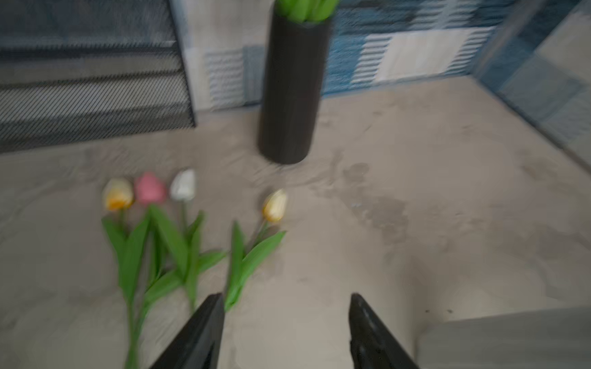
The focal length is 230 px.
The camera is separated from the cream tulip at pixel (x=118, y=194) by 298 millimeters.
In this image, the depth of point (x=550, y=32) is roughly 561 millimeters.
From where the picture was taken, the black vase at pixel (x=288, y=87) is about 284 millimeters away.
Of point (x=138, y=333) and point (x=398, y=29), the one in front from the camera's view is point (x=138, y=333).
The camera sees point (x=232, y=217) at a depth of 338 millimeters.
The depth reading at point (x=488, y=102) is 619 millimeters.
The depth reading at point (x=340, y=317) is 294 millimeters.
